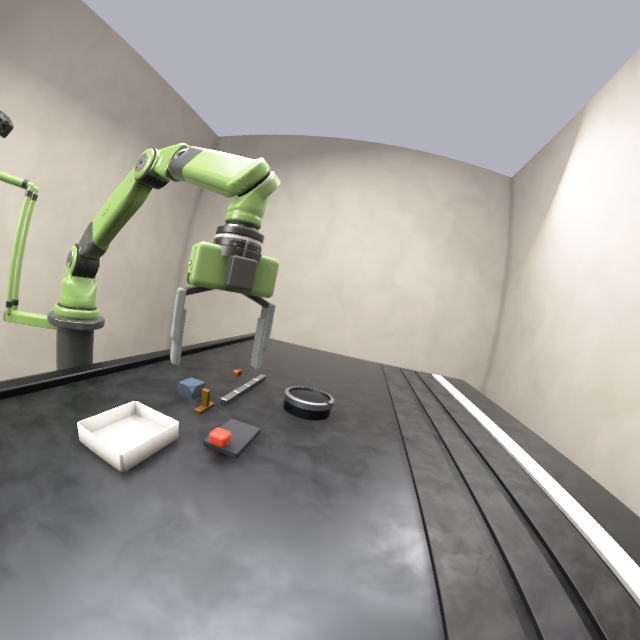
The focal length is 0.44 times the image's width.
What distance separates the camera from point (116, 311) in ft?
6.244

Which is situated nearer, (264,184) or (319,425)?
(264,184)

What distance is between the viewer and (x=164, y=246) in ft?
7.673

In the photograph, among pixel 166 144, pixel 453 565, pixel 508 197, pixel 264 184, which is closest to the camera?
pixel 453 565

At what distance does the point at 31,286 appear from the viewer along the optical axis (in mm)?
1064

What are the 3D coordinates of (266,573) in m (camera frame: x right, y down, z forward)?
(-0.049, 0.232, 0.178)

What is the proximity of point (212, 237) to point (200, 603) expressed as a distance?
2.874 meters

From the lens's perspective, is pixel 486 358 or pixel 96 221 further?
pixel 486 358

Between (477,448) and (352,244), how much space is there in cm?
211.0

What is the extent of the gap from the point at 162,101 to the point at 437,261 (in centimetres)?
283.2

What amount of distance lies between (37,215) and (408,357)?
2.995 meters

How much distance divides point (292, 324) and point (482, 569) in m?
2.367

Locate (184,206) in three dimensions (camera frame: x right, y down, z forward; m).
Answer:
(-1.381, -1.157, 2.458)

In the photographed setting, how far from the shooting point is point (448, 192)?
2.227 m

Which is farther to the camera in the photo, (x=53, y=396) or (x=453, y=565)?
(x=53, y=396)

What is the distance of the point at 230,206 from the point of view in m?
0.325

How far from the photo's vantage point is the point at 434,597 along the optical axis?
0.156 m

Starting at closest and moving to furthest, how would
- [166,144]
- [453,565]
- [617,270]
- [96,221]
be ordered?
[453,565]
[96,221]
[617,270]
[166,144]

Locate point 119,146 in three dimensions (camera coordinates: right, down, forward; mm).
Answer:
(-1507, -1304, 1429)

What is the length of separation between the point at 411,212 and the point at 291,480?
2441mm

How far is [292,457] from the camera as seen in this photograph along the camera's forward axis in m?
0.406

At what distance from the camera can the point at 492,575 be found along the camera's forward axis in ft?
0.543

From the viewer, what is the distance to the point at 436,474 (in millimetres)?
393
